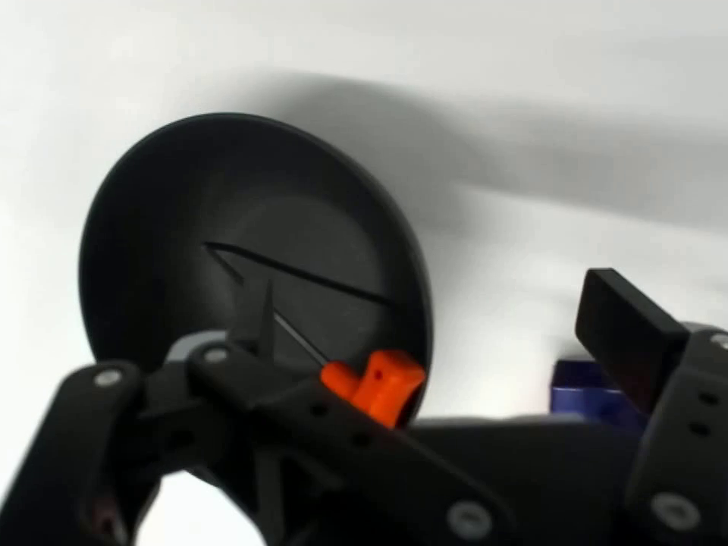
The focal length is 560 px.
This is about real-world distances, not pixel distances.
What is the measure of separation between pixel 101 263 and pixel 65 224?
0.111 metres

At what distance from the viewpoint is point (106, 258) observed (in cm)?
26.8

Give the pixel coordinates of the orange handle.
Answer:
(388, 383)

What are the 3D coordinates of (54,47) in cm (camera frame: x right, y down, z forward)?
(-19.5, -14.3, 34.7)

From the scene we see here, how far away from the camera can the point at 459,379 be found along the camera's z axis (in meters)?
0.262

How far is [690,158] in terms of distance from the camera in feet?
0.727

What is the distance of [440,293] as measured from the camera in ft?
0.859

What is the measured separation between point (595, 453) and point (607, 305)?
6.9 centimetres

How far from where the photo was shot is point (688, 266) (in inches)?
8.79

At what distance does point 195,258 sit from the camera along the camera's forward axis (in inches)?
11.53

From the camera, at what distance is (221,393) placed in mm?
104

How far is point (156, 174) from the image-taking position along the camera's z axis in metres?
0.258

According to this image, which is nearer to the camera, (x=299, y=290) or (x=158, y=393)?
(x=158, y=393)

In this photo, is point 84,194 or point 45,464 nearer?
point 45,464

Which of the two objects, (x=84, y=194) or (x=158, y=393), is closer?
(x=158, y=393)

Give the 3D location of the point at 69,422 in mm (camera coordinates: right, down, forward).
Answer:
(-47, 24, 88)

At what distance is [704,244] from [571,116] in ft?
0.241

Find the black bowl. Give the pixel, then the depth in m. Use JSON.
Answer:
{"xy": [149, 198], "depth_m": 0.266}

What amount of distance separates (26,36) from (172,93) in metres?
0.124
